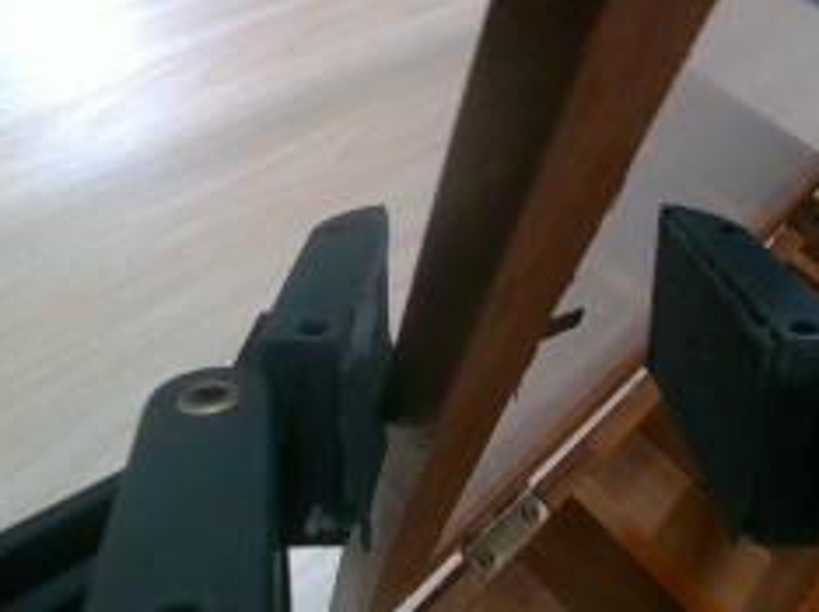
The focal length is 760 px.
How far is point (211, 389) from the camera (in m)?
0.07
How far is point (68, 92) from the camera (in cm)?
30.9
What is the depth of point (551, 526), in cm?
20.0
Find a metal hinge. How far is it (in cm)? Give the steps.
Pixel: (516, 522)
Opposite edges: (474, 568), (541, 501)
Apparent size = √((541 - 474)² + (568 - 501)²) = 95 px
Physical size ≈ 2.2 cm
Distance from the camera = focal length · physical size / apparent size = 760 · 2.2 / 95 = 17.6 cm
